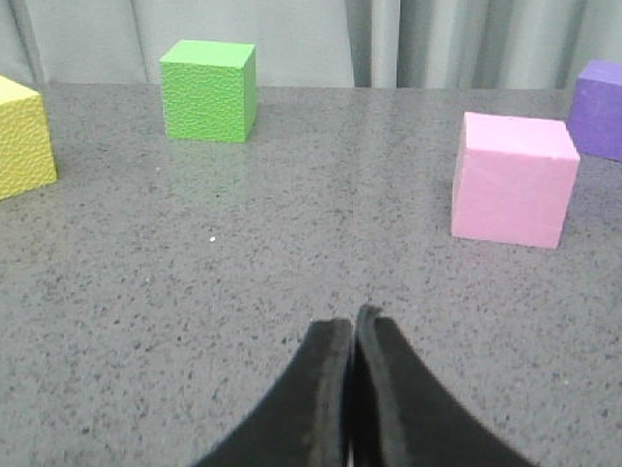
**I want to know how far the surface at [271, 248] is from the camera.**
36.5 centimetres

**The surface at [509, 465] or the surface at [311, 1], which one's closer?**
the surface at [509, 465]

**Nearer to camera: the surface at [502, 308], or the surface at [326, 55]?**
the surface at [502, 308]

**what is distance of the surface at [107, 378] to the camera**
27.6 centimetres

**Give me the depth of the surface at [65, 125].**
50.8 centimetres

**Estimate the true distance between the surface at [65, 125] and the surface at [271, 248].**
23.9 centimetres

